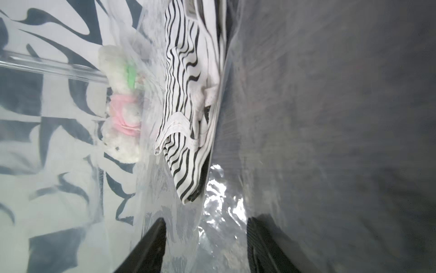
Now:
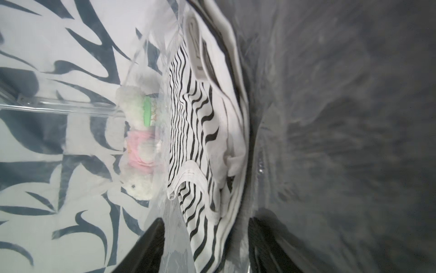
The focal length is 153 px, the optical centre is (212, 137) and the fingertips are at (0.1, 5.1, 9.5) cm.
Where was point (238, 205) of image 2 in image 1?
[213, 134]
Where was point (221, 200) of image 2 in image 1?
[200, 131]
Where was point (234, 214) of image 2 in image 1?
[210, 143]
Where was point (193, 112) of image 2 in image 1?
[179, 64]
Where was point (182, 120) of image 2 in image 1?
[169, 77]
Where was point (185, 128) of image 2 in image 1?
[171, 84]
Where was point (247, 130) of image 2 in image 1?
[222, 66]
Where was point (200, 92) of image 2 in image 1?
[187, 44]
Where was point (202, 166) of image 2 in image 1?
[186, 112]
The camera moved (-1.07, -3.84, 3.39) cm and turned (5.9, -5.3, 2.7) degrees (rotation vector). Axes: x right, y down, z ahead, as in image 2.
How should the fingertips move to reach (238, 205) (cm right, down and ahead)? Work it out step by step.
Match in image 1: (213, 134)
Lens distortion: small
With the camera's turn undone = (213, 134) rotated by (-5.9, 5.3, -2.7) degrees = (227, 149)
Parallax in y = 149 - 205 = -56 px
Pixels from centre = 149 - 137 = 12 px
Depth = (focal length × move down - pixels from centre × move ahead) / parallax = (153 × (-3.84) - 12 × 3.39) / (-56) = (-587.52 - 40.68) / (-56) = -628.2 / (-56) = 11.2 cm
Right of the camera ≈ 1.9 cm
Down from the camera ≈ 4.7 cm
From the fingertips = (right, down, depth) - fingertips = (1.9, 4.7, 11.2) - (0.1, 5.1, 9.5) = (1.8, -0.4, 1.7) cm
Between the fingers? no
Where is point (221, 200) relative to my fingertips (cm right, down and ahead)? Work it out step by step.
Match in image 1: (200, 131)
Lens distortion: small, but non-square pixels can throw off triangulation
Depth by eye ≈ 11.1 cm
Right of the camera ≈ 0.7 cm
Down from the camera ≈ 4.3 cm
From the fingertips = (right, down, depth) - fingertips = (0.7, 4.3, 11.1) - (0.1, 5.1, 9.5) = (0.6, -0.8, 1.6) cm
Between the fingers? no
